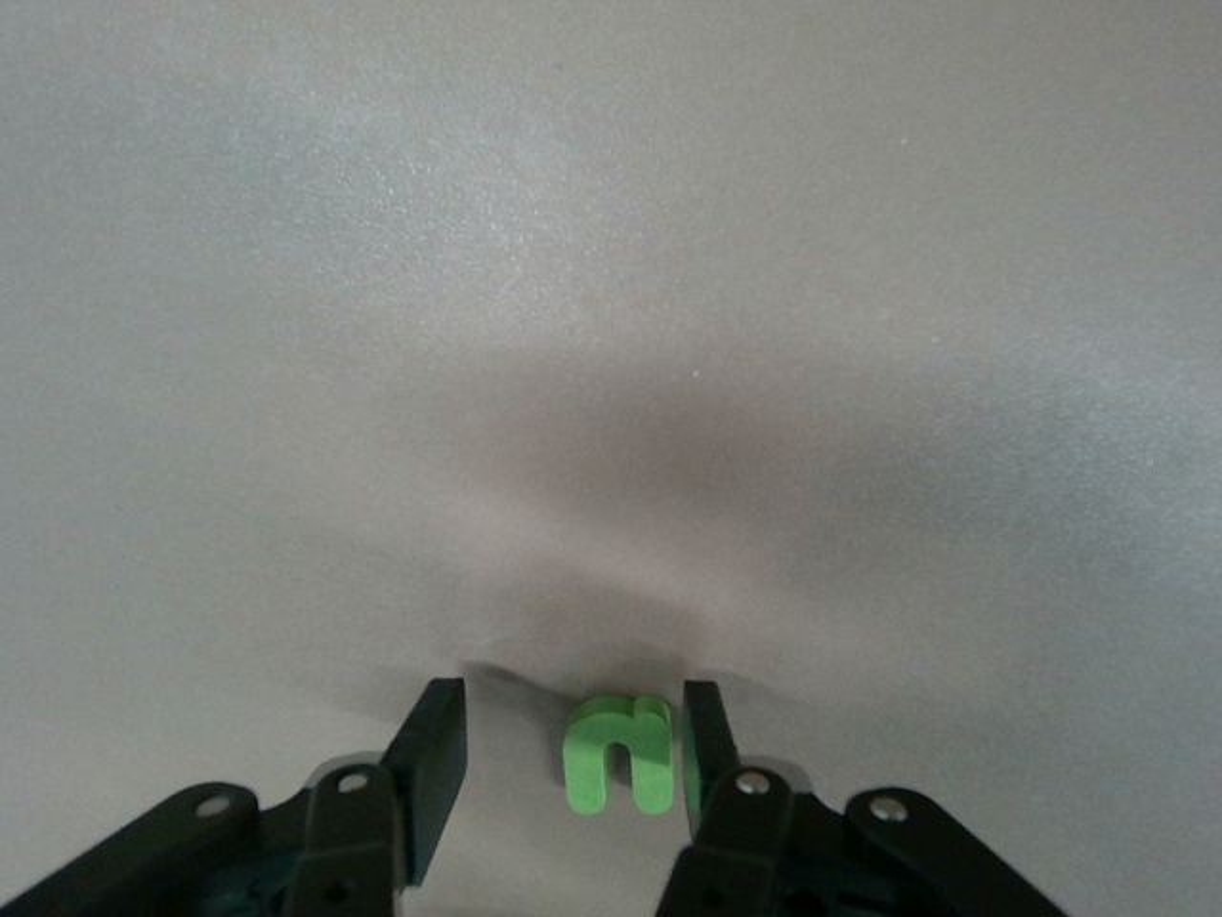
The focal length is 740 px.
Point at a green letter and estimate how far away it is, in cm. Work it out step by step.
Location: (604, 721)
Edges: (564, 754), (671, 754)
Size in pixels = 671 − 564 = 107 px
Real size ≈ 2.3 cm
Depth = focal length × real size ÷ size in pixels = 740 × 2.3 ÷ 107 = 15.9 cm
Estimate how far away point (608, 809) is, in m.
0.170
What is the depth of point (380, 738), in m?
0.171
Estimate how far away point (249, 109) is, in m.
0.148
